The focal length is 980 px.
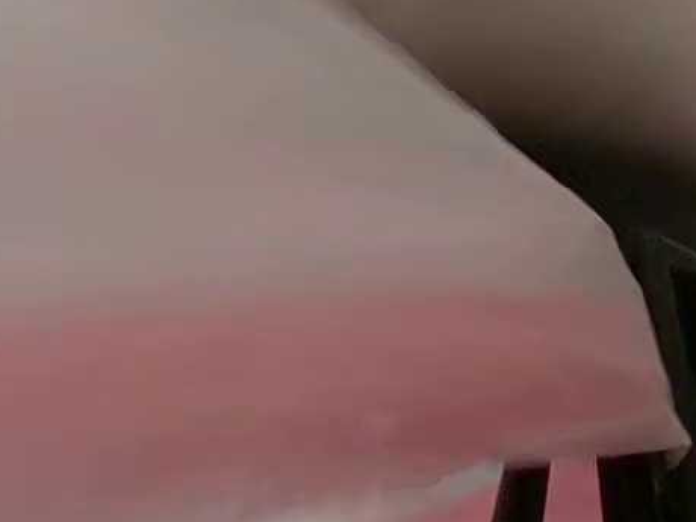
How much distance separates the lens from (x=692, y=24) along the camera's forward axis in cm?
47.3

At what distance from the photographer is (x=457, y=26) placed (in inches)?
19.09

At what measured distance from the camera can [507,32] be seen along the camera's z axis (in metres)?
0.486

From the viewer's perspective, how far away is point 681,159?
544 millimetres
